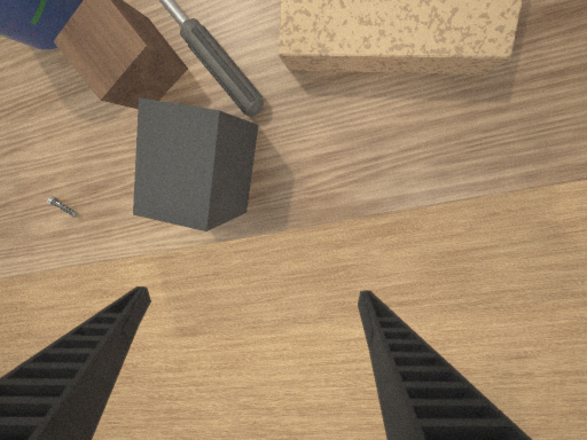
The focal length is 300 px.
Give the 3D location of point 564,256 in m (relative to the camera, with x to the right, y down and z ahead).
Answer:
(0.769, 0.102, 0.858)

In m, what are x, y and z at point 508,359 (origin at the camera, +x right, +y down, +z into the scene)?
(0.670, 0.434, 0.943)

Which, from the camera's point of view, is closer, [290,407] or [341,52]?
[341,52]

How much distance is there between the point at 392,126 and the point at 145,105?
15.6 centimetres

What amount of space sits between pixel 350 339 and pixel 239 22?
1016mm

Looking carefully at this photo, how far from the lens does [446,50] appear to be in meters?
0.165

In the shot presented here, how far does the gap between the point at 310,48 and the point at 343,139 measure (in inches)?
2.48

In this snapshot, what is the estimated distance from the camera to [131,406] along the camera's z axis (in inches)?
51.02

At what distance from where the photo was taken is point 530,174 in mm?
197

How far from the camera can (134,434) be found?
1324 millimetres

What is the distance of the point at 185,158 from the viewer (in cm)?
17.1

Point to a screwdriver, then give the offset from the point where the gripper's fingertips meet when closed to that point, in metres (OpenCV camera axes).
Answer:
[217,61], offset (-0.037, -0.138, 0.091)

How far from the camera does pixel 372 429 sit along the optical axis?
3.559 ft

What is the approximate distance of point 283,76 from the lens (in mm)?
216

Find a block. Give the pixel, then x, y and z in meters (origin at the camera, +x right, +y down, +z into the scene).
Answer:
(192, 164), at (-0.057, -0.031, 0.170)

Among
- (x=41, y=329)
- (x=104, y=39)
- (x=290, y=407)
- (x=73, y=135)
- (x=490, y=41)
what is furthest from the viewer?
(x=41, y=329)

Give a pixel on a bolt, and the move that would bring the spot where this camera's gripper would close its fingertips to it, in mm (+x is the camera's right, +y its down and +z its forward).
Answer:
(62, 206), offset (-191, -41, 153)

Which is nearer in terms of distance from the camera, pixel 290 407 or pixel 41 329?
pixel 290 407

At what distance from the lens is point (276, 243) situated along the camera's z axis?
1.024 metres

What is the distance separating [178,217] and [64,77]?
0.602 feet
